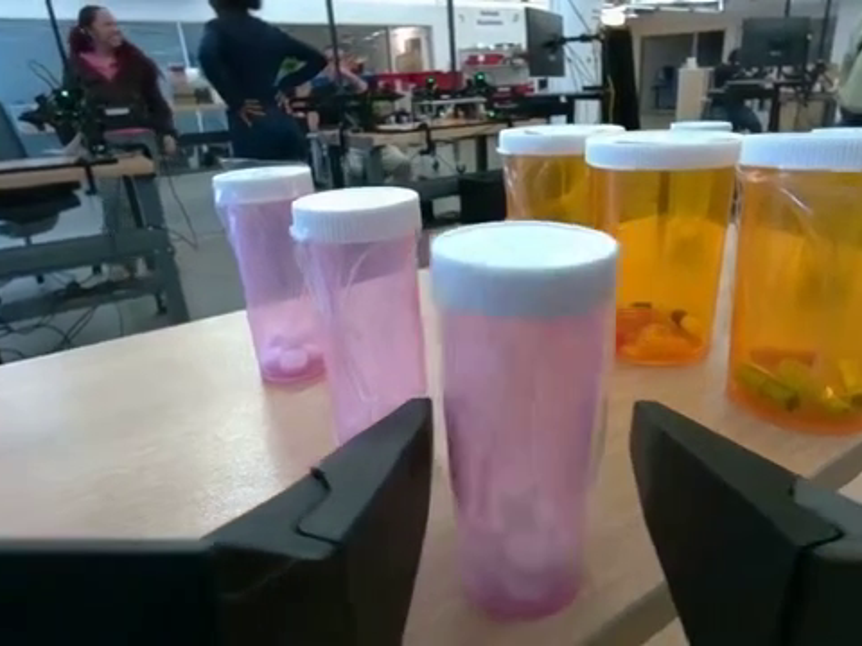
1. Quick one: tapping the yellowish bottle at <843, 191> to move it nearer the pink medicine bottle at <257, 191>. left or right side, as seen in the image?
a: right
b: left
a
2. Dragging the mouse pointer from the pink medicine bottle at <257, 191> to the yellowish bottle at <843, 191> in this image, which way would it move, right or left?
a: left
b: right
b
